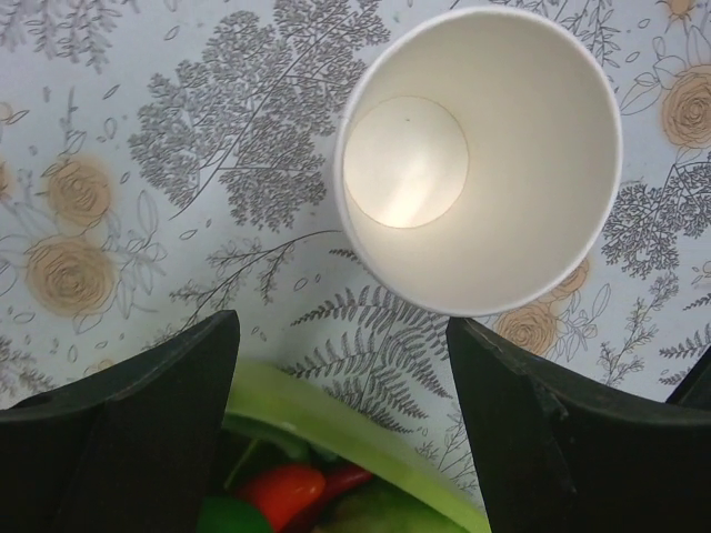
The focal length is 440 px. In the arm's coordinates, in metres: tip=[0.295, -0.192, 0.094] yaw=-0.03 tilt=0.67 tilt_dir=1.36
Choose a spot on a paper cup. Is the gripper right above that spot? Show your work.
Paper cup: at (480, 141)
Going straight down, the gripper lands at: (324, 273)
Gap right in the picture ≈ 0.066 m
Gap up in the picture ≈ 0.064 m
Picture right, in the arm's axes = (cos(yaw), sin(yaw)) = (cos(-0.03), sin(-0.03)) = (1.000, -0.030)
Picture up, in the arm's axes = (-sin(yaw), cos(yaw)) = (0.030, 1.000)
Move = gap right × picture right + gap up × picture up = 0.066 × (1.000, -0.030) + 0.064 × (0.030, 1.000) = (0.068, 0.062) m
Target = tip + move = (0.295, -0.192) + (0.068, 0.062) = (0.363, -0.130) m
Length of the move = √(0.068² + 0.062²) = 0.092 m
Lined up (within 0.02 m)? 0.092 ≥ 0.02, so no
